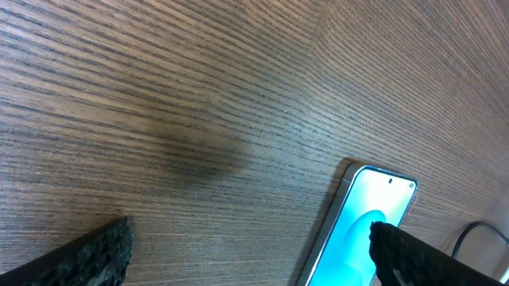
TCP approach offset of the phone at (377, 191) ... 6 centimetres
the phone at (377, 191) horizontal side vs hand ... right
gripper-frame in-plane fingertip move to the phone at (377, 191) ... 8 centimetres to the right / 2 centimetres down
